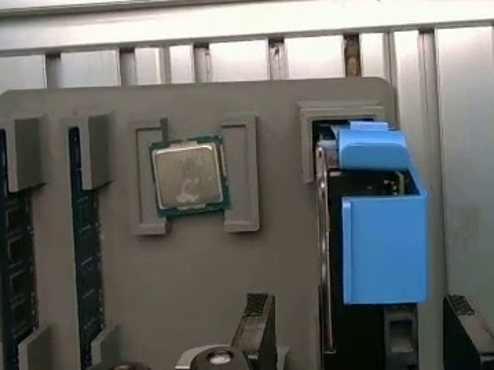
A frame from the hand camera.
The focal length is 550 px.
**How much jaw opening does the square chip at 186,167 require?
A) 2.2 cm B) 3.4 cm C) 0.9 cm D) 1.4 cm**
B) 3.4 cm

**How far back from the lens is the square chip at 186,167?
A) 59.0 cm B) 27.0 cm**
B) 27.0 cm

